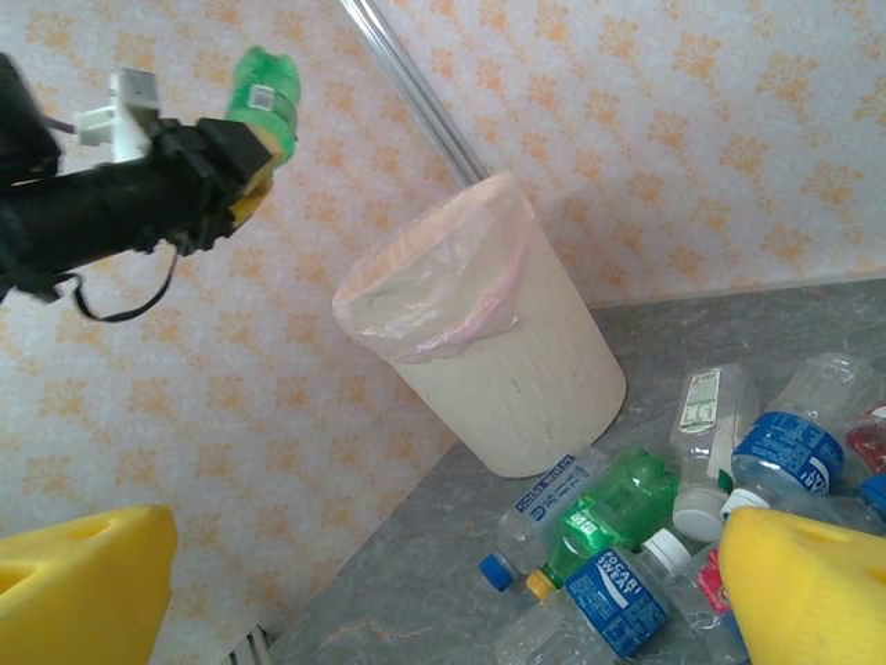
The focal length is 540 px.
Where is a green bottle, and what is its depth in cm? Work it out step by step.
Position in the image: (626, 506)
Opposite edges: (536, 595), (665, 467)
Size in pixels = sqrt((665 - 536)^2 + (595 - 467)^2) = 182 px
True size: about 15.4 cm
Distance from the camera = focal length * true size / size in pixels = 540 * 15.4 / 182 = 45.7 cm
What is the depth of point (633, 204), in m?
0.775
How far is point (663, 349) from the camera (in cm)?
69.3
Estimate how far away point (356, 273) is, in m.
0.715
